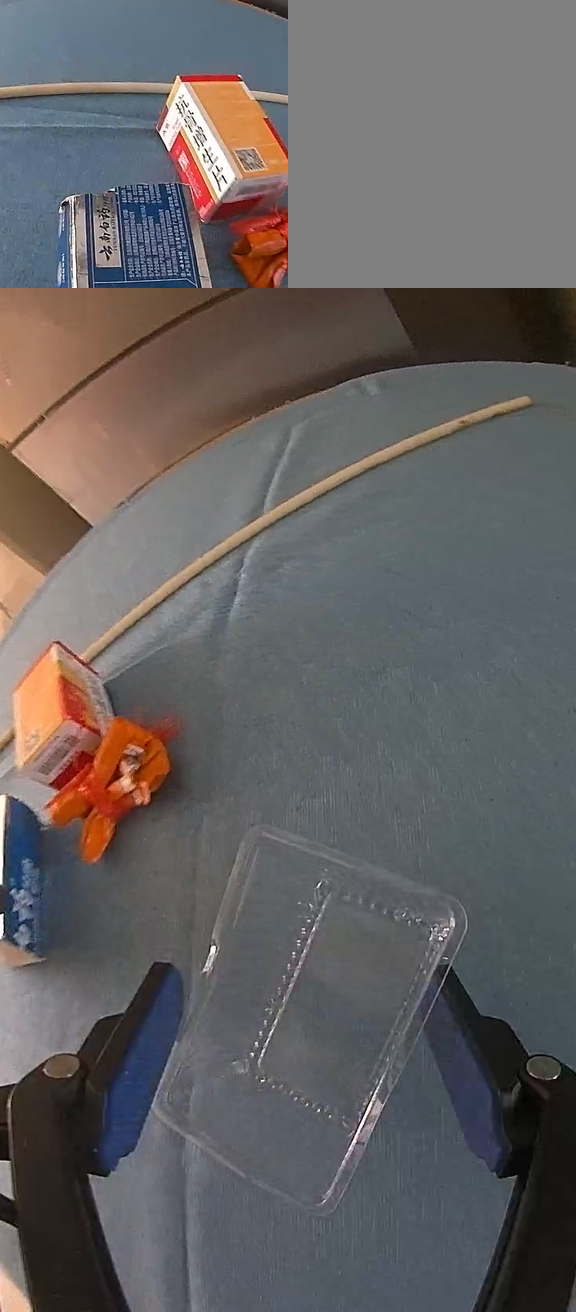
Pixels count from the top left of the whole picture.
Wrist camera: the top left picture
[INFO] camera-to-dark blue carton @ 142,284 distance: 4.4 inches
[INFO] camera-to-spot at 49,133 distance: 8.2 inches
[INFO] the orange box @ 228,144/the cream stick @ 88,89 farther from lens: the cream stick
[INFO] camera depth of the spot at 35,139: 8.0 inches
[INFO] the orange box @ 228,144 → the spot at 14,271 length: 4.9 inches
